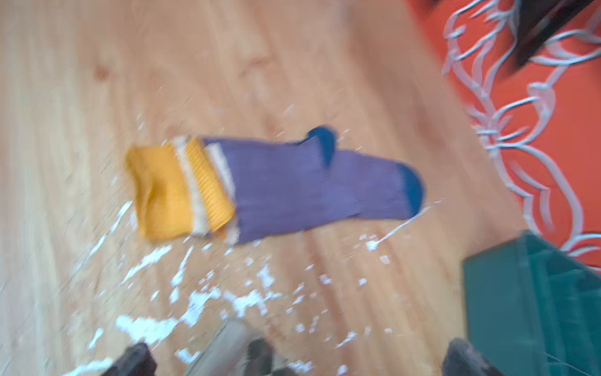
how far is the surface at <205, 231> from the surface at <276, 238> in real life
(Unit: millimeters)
68
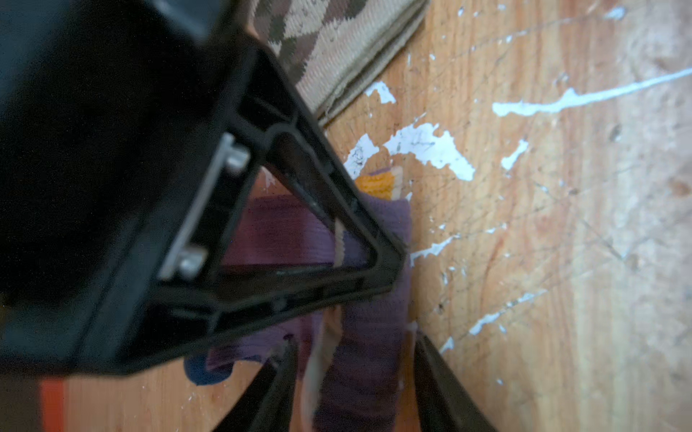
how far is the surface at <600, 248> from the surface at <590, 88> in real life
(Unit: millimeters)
47
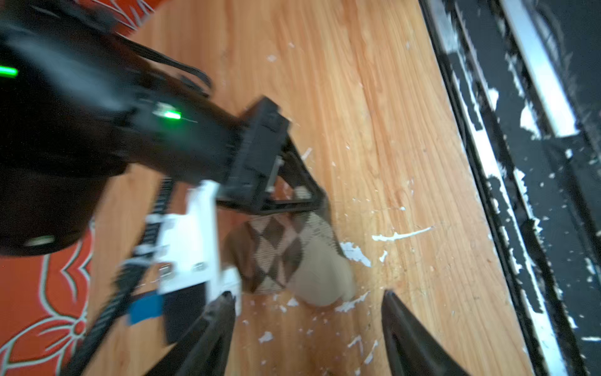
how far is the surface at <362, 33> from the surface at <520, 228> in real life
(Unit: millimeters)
225
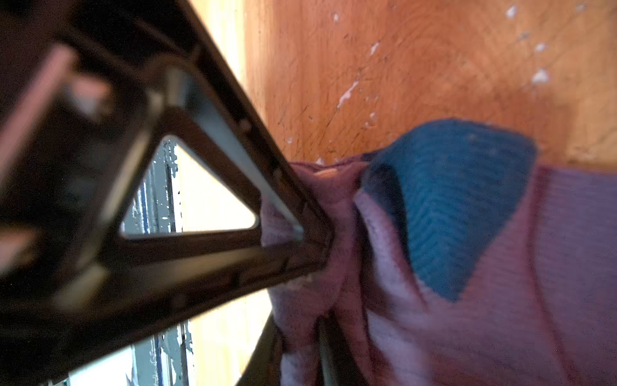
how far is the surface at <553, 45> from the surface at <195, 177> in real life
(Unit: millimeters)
181
